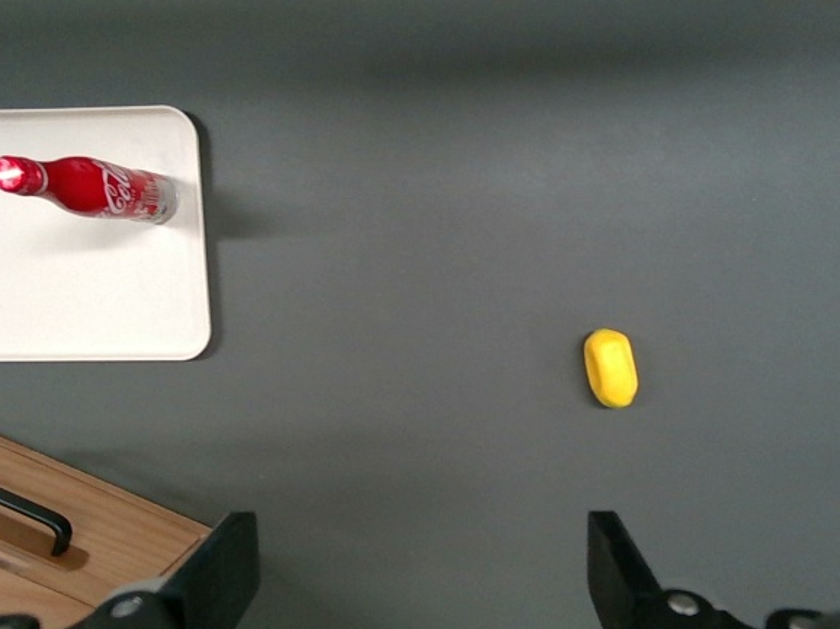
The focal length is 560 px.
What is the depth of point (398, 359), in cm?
60.3
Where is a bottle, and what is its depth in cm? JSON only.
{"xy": [90, 188], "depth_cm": 46.8}
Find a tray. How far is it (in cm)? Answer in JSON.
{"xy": [74, 286], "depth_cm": 60.8}
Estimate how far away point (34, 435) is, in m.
0.632
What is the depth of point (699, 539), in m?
0.615
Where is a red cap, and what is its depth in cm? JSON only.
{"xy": [16, 176], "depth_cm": 41.5}
